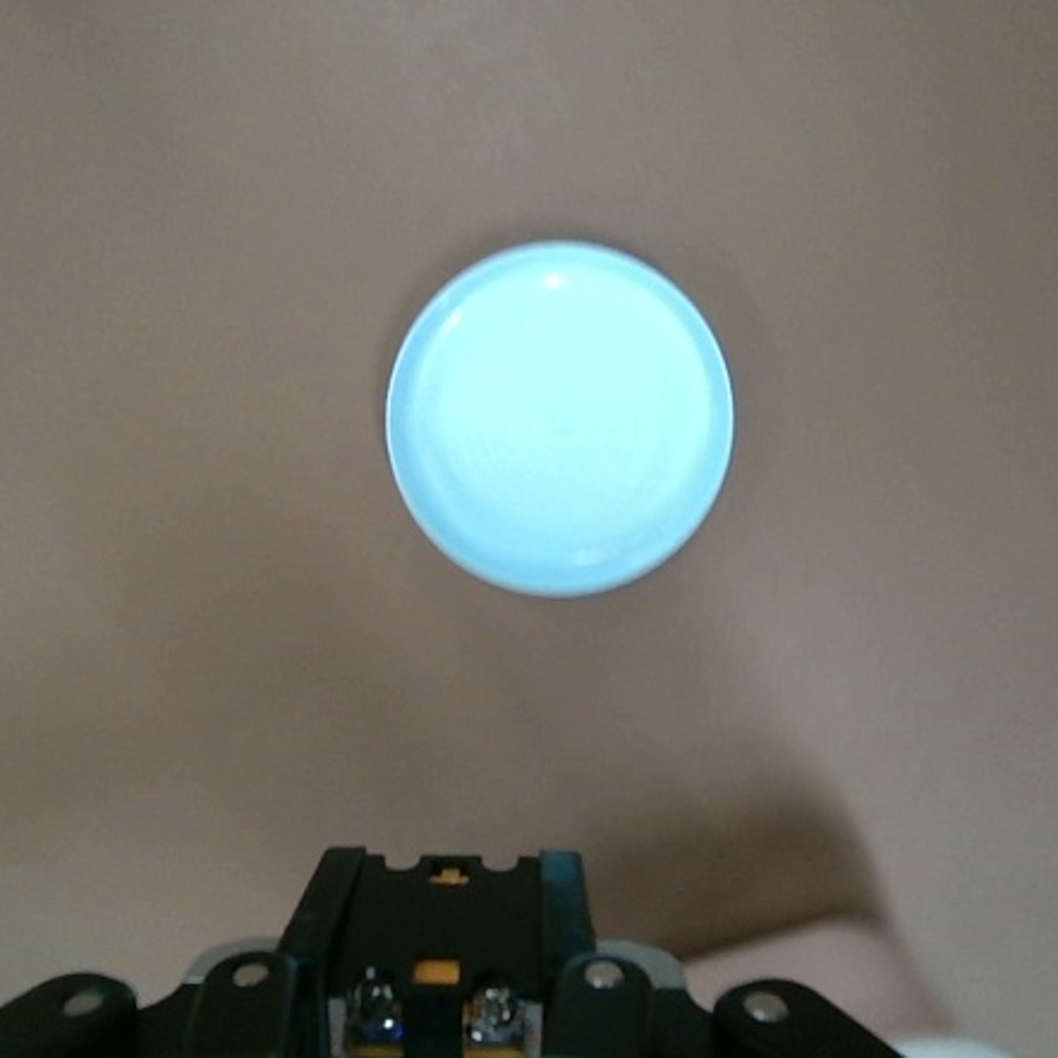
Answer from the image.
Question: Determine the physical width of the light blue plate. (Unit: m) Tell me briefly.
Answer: Just about 0.185m.

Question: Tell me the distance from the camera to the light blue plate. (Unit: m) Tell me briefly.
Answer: Depth: 0.509m.

